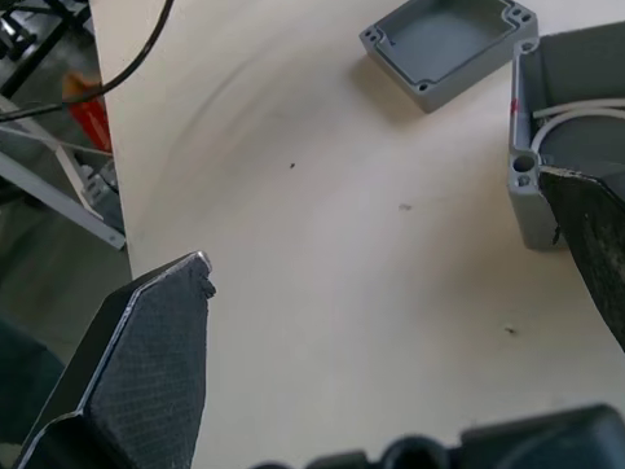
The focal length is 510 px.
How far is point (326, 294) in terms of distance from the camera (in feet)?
0.709

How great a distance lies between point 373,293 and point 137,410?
0.472 feet

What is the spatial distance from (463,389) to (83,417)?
141mm

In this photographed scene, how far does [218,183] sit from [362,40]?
120 millimetres

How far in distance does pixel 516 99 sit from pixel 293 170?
0.122 m

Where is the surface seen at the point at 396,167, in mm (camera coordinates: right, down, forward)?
(41, -32, 244)

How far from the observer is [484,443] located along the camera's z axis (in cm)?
4.7

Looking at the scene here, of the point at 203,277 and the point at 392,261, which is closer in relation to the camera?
the point at 203,277

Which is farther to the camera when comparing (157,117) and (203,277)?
(157,117)

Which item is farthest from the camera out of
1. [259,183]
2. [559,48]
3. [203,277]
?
[259,183]

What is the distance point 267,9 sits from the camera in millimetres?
381

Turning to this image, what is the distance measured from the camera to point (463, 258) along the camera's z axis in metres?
0.204

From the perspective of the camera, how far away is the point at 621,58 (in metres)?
0.190

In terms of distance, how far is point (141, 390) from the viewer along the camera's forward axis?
0.076 meters

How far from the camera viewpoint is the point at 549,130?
20.3 cm

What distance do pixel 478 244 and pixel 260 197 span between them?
115 mm

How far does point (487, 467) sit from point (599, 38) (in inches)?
7.75

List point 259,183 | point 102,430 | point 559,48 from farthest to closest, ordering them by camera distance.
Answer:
1. point 259,183
2. point 559,48
3. point 102,430

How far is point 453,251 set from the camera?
0.678 ft

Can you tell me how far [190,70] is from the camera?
0.366 m

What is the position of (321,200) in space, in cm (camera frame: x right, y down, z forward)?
(0.5, -1.7, 25.0)

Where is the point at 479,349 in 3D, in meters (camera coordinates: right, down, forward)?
(0.060, 0.041, 0.182)
